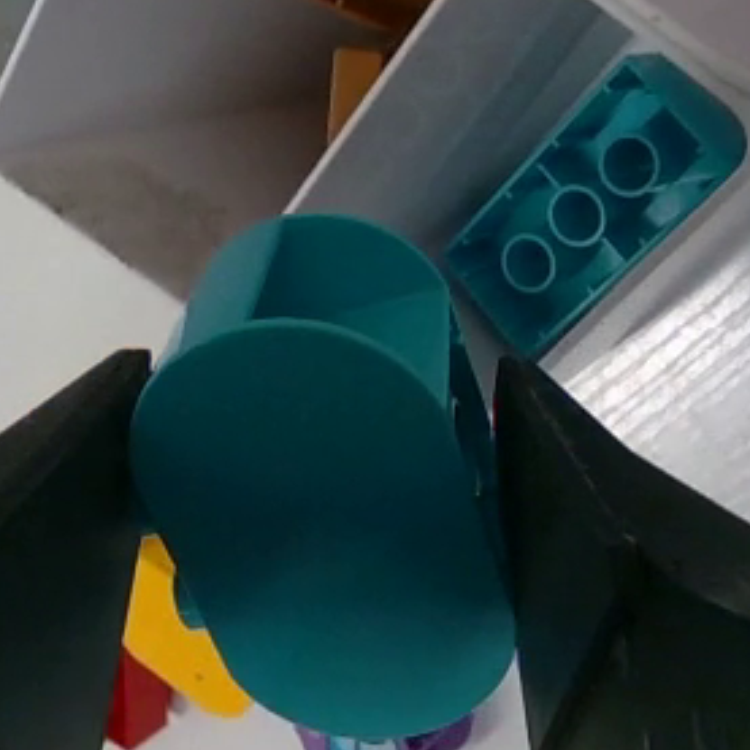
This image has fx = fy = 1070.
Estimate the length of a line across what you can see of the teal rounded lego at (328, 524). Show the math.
True size ≈ 7.1 cm
Edge pixels: (254, 225), (384, 745)
Size in the image = √((384 - 254)² + (745 - 225)²) = 536 px
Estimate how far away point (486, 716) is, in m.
0.297
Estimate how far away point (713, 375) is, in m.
0.240
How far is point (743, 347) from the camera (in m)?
0.234
